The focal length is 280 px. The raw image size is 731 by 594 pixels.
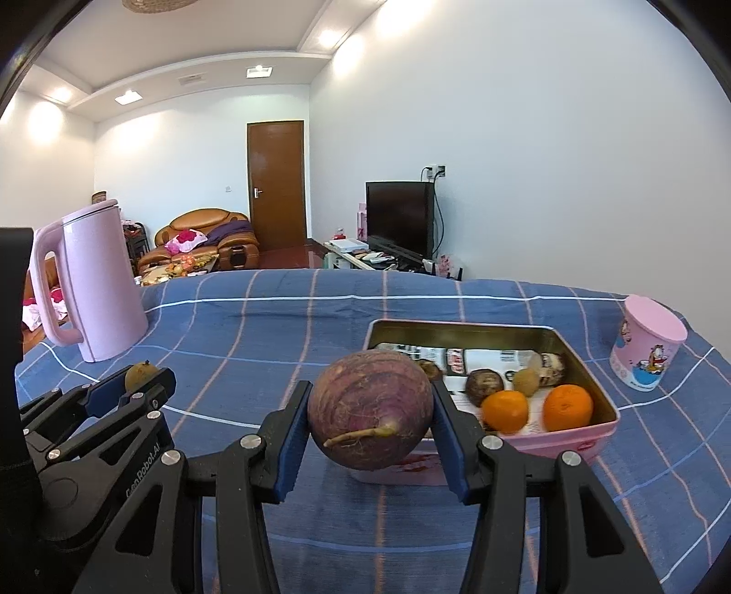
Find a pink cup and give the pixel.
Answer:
(647, 350)

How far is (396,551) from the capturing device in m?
0.117

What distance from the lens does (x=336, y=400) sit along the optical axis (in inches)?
3.48

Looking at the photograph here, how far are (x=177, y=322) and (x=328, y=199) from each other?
3312 millimetres

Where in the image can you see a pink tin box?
(608, 421)

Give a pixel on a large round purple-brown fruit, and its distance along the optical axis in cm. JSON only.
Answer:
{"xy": [370, 409], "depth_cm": 8.4}

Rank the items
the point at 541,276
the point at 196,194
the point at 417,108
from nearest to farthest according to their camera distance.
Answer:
the point at 541,276 < the point at 417,108 < the point at 196,194

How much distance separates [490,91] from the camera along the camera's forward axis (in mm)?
970

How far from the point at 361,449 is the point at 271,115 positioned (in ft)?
15.381

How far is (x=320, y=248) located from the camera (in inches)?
151.28

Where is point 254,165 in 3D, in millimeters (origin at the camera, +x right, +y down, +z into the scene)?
(-1696, -2225, 3517)

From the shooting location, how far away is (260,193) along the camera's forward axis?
3.721 m

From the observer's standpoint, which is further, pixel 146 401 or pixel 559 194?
pixel 559 194

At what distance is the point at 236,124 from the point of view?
3.124 m

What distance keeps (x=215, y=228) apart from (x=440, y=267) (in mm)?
2950

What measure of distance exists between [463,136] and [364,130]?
4.224 ft

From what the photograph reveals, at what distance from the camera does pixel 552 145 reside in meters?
0.814

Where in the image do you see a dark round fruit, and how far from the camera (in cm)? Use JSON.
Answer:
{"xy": [483, 386], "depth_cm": 22.0}

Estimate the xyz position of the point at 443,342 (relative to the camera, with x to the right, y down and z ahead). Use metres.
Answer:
(0.079, 0.029, 0.287)

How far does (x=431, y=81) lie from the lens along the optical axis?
4.231 ft

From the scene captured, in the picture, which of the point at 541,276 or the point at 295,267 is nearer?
the point at 541,276
